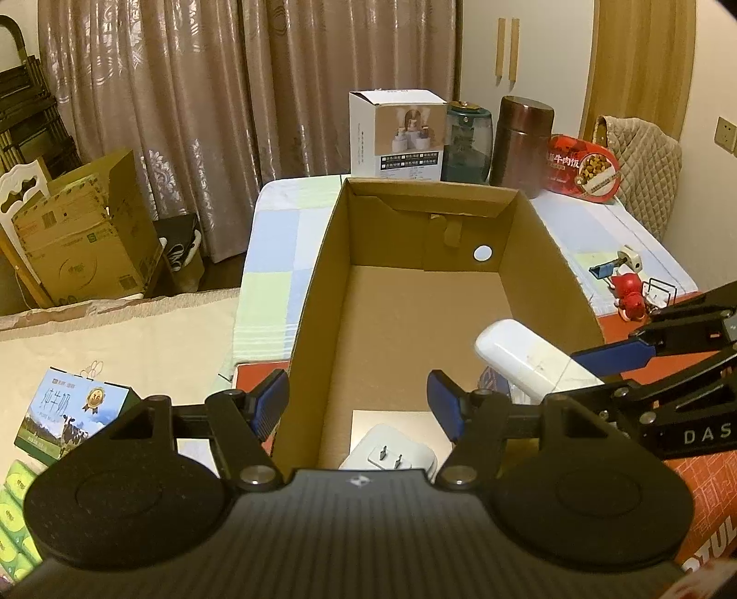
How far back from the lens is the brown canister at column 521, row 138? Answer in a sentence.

I'd estimate 54.5cm.

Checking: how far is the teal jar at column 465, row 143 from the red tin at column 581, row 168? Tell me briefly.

Around 29.1cm, point to point.

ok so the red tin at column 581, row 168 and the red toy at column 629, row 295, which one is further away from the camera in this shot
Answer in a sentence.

The red tin is the farther one.

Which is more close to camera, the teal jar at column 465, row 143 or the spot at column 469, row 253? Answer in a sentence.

It looks like the spot at column 469, row 253 is nearer.

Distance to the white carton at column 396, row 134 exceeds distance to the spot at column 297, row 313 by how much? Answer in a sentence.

The white carton at column 396, row 134 sits 10.1cm further back.

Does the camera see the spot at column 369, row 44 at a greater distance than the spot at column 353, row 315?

yes

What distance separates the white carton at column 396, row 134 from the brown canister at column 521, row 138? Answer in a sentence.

It's about 24.7cm.

